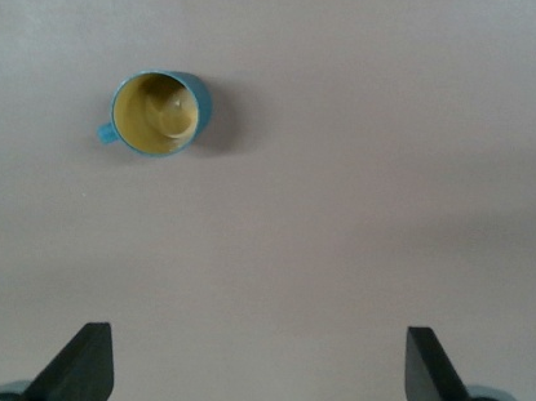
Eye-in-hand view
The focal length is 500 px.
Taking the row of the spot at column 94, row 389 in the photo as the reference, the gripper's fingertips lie above it.
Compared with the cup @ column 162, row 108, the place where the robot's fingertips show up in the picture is lower.
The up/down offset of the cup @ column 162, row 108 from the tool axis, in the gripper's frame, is 6.5 centimeters up.
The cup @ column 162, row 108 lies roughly 43.0 centimeters from the fingertips.
